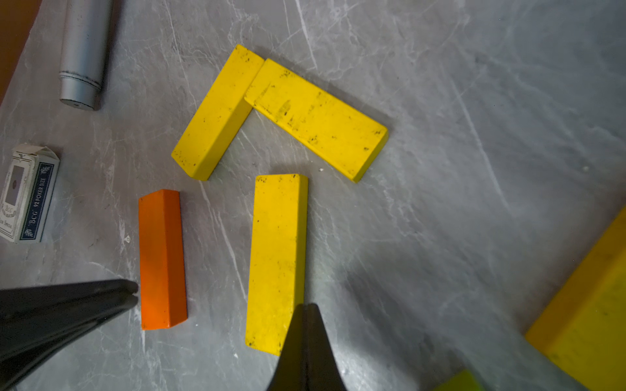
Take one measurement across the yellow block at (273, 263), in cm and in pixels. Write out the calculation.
Real size ≈ 3.1 cm
Opposite edges: (250, 262), (304, 265)
Size in the image = √((304 − 250)² + (265 − 262)²) = 54 px
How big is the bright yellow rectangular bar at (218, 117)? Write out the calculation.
Real size ≈ 8.9 cm
Opposite edges: (186, 172), (257, 55)
Size in the image = √((257 − 186)² + (172 − 55)²) = 137 px
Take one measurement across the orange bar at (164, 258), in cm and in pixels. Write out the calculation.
Real size ≈ 3.2 cm
Opposite edges: (140, 260), (183, 258)
Size in the image = √((183 − 140)² + (260 − 258)²) = 43 px
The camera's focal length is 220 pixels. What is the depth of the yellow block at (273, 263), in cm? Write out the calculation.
Depth = focal length × real size ÷ size in the image = 220 × 3.1 ÷ 54 = 12.6 cm
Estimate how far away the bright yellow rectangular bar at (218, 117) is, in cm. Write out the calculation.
Depth = focal length × real size ÷ size in the image = 220 × 8.9 ÷ 137 = 14.3 cm
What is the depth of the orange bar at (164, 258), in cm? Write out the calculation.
Depth = focal length × real size ÷ size in the image = 220 × 3.2 ÷ 43 = 16.4 cm
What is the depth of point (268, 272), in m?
0.123
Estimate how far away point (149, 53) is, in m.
0.216
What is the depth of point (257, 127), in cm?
15.6
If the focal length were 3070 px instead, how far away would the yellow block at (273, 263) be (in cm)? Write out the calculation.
Depth = focal length × real size ÷ size in the image = 3070 × 3.1 ÷ 54 = 176.2 cm
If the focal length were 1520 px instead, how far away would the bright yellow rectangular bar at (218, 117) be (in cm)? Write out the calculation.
Depth = focal length × real size ÷ size in the image = 1520 × 8.9 ÷ 137 = 98.7 cm
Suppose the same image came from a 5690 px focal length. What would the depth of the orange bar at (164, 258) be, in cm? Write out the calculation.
Depth = focal length × real size ÷ size in the image = 5690 × 3.2 ÷ 43 = 423.4 cm
